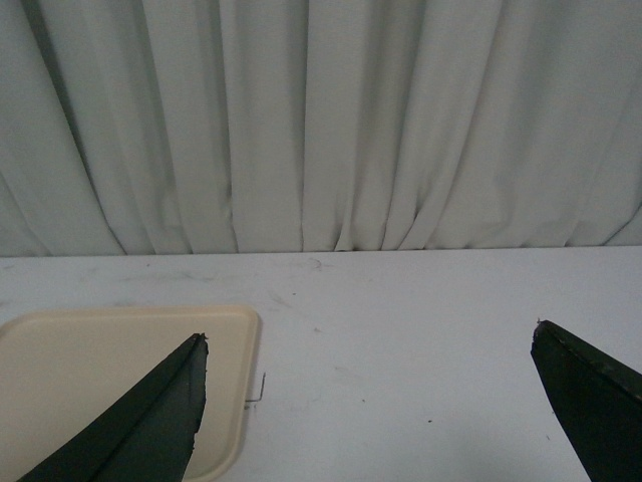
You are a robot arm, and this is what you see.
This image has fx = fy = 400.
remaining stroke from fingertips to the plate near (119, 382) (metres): 0.210
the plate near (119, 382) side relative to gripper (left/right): left
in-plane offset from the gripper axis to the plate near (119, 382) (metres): 0.218 to the left; 0.260 down
